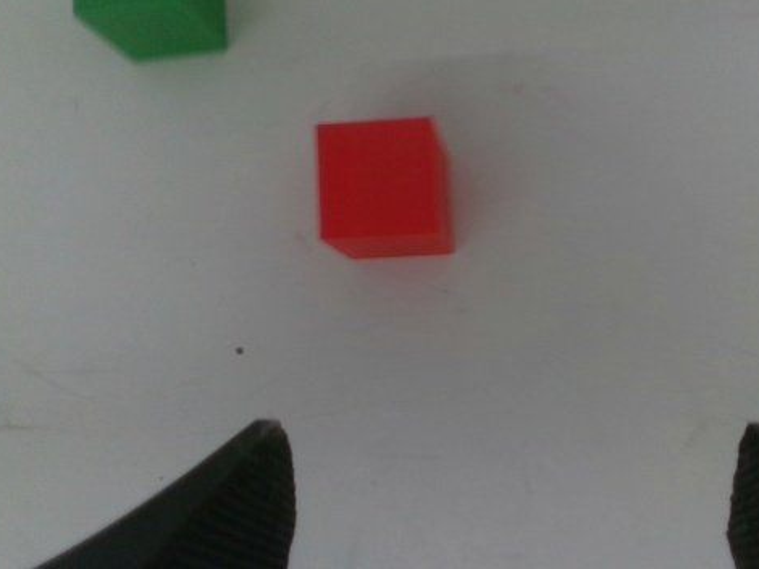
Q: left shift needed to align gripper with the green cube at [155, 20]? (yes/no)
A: Yes.
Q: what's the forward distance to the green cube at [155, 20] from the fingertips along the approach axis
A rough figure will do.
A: 25 centimeters.
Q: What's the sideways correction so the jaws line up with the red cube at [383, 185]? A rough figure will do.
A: Left: 4 centimeters.
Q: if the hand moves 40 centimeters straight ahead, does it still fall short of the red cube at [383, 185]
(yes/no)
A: No.
